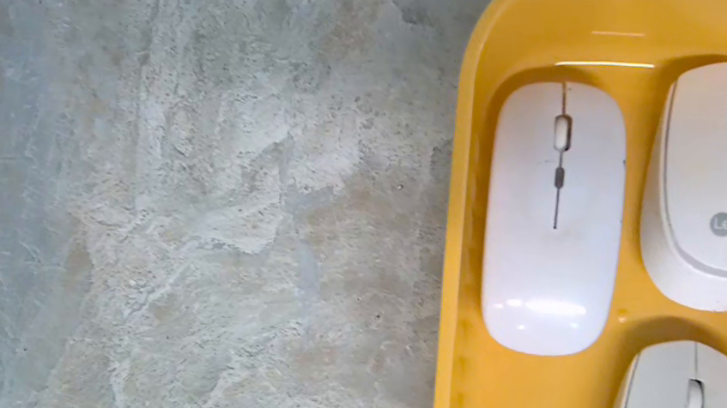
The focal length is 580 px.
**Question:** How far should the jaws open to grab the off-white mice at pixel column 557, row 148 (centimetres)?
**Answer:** 5.7

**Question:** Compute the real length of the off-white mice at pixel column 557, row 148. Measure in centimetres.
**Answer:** 11.1

